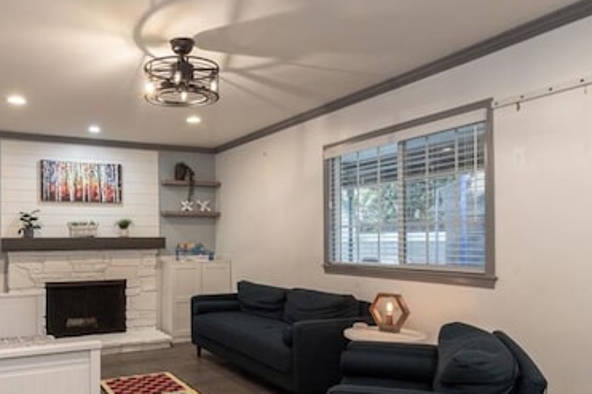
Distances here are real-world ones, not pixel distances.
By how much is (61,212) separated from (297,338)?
3.64 metres

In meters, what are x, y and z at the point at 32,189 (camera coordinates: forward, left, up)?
(5.40, 3.19, 0.11)

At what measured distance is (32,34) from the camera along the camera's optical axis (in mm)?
2901

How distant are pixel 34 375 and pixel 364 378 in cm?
177

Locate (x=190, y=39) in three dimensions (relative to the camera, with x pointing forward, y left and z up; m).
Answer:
(3.15, 0.70, 1.02)

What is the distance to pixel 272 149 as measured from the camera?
572cm

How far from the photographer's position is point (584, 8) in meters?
3.11

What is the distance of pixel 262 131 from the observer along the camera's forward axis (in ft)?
19.2

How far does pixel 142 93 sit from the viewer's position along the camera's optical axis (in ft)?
13.7

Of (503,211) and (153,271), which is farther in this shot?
(153,271)

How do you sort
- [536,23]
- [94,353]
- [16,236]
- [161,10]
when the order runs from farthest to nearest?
[16,236]
[536,23]
[161,10]
[94,353]

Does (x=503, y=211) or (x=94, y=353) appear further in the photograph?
(x=503, y=211)

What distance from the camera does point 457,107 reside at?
149 inches

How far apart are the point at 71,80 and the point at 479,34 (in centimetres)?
299

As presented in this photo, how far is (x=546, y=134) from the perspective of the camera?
3.25 meters

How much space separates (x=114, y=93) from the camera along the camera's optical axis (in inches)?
163

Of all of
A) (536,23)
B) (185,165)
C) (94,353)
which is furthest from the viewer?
(185,165)

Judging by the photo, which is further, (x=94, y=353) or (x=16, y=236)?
(x=16, y=236)

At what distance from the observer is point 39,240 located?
517 centimetres

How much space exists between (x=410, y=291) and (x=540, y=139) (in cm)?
142

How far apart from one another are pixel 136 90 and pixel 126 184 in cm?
229

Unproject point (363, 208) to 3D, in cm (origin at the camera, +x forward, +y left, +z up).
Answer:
(457, -58, -12)

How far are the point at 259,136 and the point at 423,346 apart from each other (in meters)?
3.70
